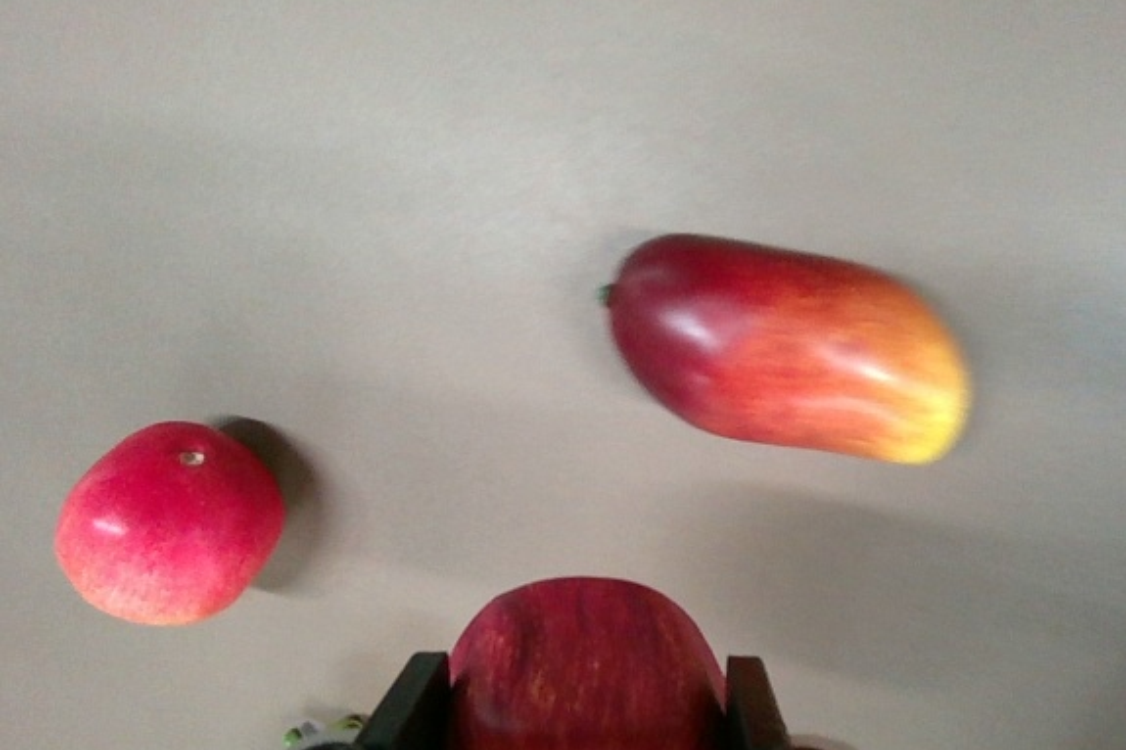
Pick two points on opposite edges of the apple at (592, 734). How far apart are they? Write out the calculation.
Physical size ≈ 5.0 cm
Endpoints: (453, 734), (721, 734)
Size in pixels = 721 - 453 = 268 px
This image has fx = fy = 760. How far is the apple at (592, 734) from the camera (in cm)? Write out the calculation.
Distance from the camera = focal length · physical size / size in pixels = 760 · 5.0 / 268 = 14.2 cm
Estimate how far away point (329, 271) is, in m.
0.304
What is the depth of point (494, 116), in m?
0.277
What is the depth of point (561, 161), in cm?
27.6
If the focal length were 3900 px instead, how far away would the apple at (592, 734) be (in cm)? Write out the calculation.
Distance from the camera = focal length · physical size / size in pixels = 3900 · 5.0 / 268 = 72.8 cm
